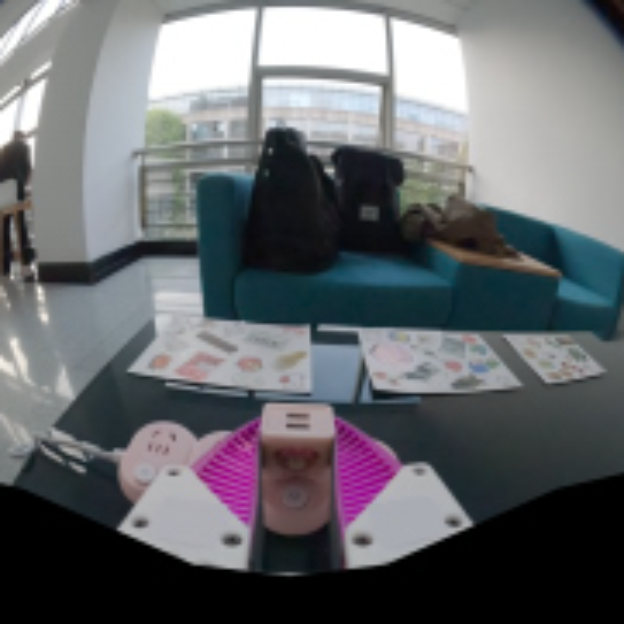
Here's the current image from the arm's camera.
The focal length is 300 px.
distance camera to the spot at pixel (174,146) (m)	2.38
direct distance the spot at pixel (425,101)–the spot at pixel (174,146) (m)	2.54
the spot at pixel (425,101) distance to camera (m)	2.28
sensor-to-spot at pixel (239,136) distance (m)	2.47
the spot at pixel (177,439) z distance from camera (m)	0.19
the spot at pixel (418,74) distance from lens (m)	2.16
